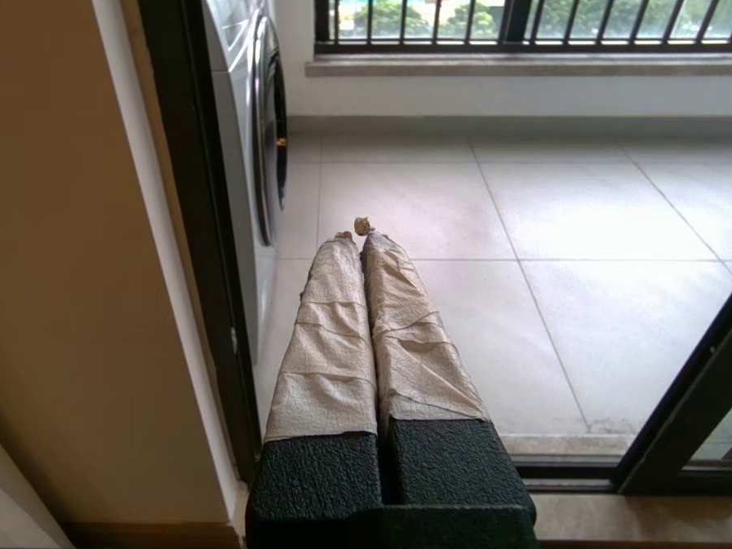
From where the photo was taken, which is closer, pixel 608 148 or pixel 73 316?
pixel 73 316

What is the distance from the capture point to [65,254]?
0.524 m

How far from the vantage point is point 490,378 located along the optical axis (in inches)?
50.78

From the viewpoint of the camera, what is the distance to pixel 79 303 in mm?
567

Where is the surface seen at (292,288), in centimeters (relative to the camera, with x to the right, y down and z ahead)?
(-20.8, 4.0, 148.2)

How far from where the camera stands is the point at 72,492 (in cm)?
82.1

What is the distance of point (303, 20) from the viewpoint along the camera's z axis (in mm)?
2033

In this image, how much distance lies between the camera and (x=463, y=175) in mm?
1926

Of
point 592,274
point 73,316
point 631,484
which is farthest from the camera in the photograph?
point 592,274

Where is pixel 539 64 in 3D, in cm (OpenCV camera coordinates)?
(64.5, -78.5, 206.0)

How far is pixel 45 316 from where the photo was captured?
1.901 feet

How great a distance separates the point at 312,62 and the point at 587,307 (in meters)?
1.373

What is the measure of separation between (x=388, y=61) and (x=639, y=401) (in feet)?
4.900

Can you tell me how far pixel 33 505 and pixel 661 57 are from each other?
2391mm

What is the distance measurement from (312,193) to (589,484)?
3.944 ft

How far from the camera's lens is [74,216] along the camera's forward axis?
495mm

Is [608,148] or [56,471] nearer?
[56,471]

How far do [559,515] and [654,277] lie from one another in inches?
33.63

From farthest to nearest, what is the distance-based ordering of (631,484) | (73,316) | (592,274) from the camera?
(592,274), (631,484), (73,316)

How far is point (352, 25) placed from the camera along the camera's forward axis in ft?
7.047

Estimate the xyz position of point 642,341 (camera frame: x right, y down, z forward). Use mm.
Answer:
(690, 169, 1397)

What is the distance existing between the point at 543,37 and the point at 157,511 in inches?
83.11

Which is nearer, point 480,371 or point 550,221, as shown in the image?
point 480,371
